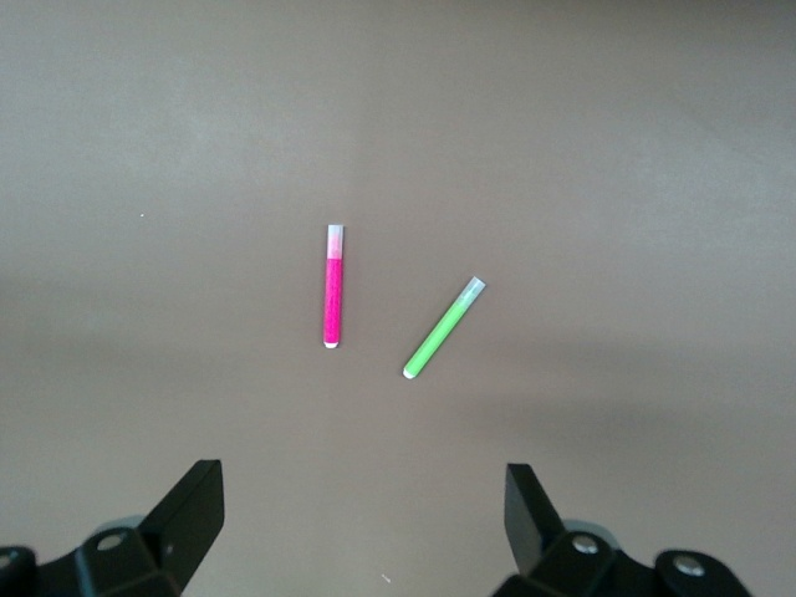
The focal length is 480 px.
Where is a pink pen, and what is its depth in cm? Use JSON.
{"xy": [336, 229], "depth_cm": 51.0}
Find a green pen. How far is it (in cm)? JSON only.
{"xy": [454, 314], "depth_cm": 51.7}
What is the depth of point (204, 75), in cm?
49.3
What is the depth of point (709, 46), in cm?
47.7
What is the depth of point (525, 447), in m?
0.549
